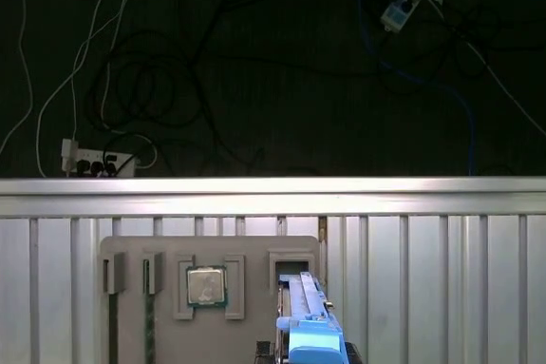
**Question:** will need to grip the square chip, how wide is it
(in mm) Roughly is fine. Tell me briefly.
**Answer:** It measures about 36mm.

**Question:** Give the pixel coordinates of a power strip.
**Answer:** <97, 159>

